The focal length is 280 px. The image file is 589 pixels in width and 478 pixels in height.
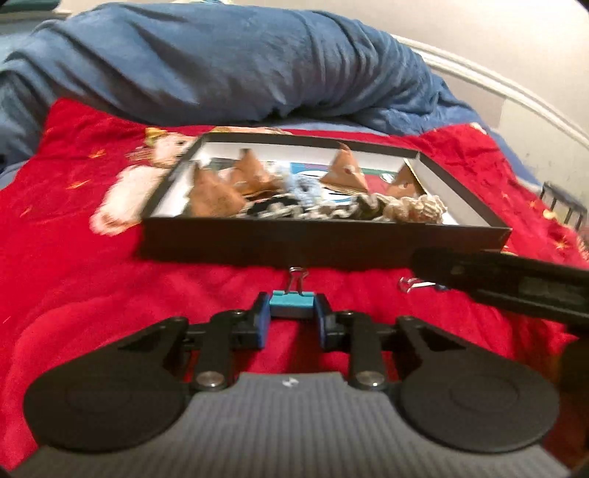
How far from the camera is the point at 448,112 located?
2.102 feet

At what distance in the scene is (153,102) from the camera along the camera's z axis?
44.0 centimetres

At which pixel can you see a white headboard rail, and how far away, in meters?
(497, 88), 0.854 meters

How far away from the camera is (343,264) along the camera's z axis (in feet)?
0.65

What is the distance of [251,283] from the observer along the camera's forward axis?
7.10 inches

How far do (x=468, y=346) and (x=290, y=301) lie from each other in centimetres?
10.2

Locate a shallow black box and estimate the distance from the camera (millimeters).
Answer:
(324, 243), 181 millimeters

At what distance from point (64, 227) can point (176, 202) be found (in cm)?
12.0

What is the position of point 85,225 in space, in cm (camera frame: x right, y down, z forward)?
(-19.4, -0.8, 20.6)

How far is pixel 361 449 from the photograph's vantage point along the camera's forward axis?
0.04 metres

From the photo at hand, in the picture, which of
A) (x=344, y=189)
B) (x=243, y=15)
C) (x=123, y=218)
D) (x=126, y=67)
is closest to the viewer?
(x=123, y=218)

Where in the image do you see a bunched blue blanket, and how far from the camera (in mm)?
[239,63], 446 mm

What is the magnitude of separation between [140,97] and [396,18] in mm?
1025

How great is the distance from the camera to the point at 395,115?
0.64 metres

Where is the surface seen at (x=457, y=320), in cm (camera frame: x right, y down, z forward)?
(11.8, 6.2, 16.1)

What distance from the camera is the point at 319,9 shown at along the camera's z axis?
0.82 meters

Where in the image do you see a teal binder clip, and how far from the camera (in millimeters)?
(292, 302), 151 millimeters

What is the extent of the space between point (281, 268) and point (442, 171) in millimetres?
267

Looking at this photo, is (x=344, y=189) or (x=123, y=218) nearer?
(x=123, y=218)

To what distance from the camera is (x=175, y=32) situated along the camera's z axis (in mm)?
388

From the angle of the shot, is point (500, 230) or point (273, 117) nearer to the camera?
point (500, 230)
